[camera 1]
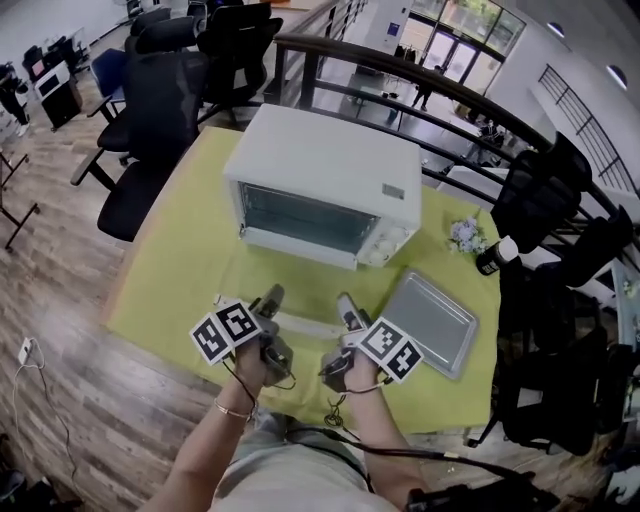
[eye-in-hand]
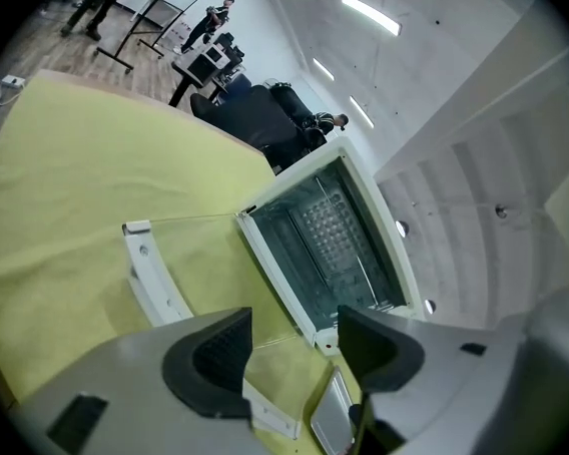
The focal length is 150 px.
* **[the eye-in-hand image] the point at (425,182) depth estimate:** 278.5 cm
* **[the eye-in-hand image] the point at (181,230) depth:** 20.7 cm
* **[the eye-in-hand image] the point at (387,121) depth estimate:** 297.5 cm
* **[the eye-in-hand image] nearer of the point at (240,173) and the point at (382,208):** the point at (382,208)
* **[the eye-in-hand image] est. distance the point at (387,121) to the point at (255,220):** 465.9 cm
